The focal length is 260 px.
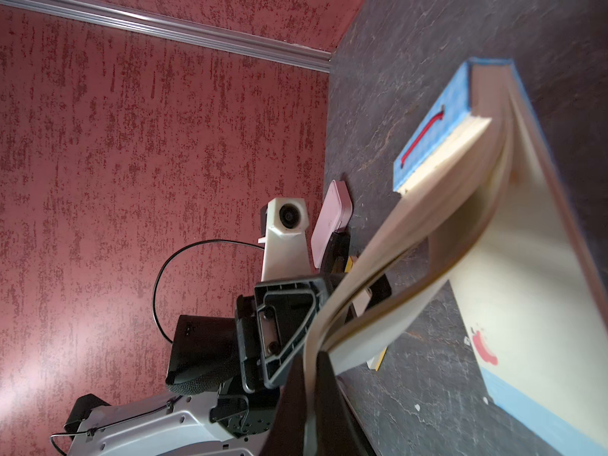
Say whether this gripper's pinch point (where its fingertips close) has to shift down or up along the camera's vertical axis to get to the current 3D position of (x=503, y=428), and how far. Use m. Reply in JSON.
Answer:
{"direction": "down", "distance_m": 0.100}

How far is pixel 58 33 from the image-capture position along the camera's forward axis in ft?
1.904

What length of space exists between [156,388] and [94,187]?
1.608 ft

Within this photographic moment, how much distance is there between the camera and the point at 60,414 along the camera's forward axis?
61.2 cm

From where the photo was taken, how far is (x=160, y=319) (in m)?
0.659

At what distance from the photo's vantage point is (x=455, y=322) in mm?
253

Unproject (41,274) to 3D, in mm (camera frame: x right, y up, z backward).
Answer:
(-602, -99, -591)

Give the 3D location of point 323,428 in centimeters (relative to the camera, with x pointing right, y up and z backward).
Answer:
(0.5, -4.5, -6.3)

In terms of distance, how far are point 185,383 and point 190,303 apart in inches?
19.06

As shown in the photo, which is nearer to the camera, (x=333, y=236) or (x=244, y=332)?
(x=244, y=332)

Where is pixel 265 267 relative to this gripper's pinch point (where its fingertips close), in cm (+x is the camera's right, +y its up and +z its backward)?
(-3.6, 1.6, -13.4)

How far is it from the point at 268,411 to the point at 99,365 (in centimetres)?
60.7

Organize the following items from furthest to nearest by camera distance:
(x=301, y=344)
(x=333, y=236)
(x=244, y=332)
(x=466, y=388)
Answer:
(x=333, y=236) > (x=466, y=388) > (x=244, y=332) > (x=301, y=344)

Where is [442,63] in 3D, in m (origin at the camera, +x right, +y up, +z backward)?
(0.155, 0.172, -0.281)

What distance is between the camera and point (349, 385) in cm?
47.8

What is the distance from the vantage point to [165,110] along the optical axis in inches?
25.26

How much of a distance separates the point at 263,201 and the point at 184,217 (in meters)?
0.206

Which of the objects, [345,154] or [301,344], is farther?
[345,154]

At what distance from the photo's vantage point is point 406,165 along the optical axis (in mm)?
122

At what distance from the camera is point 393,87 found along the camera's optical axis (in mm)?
374

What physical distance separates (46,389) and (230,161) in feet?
2.157

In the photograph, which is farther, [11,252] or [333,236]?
[11,252]

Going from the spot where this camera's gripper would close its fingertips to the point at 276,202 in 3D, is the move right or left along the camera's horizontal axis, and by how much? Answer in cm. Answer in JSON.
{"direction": "left", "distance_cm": 2.6}

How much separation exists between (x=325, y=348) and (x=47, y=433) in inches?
35.04

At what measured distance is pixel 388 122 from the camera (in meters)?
0.382

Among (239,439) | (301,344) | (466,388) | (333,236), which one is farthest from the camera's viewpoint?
(333,236)

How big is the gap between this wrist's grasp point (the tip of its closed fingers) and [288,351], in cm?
7.5
